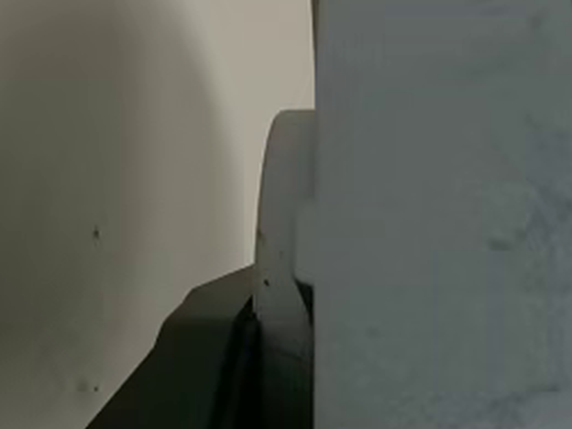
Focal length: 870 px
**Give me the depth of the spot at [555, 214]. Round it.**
3 inches

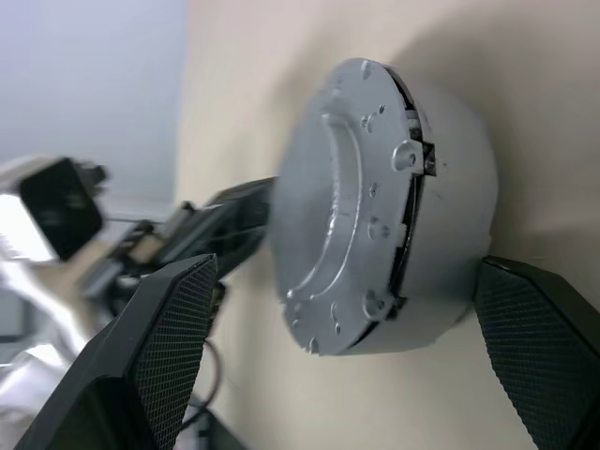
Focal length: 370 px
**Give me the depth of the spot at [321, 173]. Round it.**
4 inches

